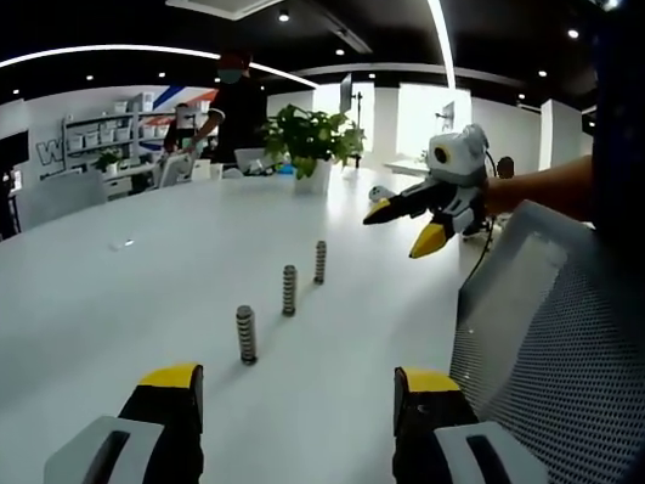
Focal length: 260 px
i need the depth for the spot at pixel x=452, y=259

~452 mm

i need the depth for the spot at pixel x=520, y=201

~300 mm

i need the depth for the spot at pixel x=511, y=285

~238 mm

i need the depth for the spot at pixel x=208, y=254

~410 mm

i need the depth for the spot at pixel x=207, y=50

~3253 mm

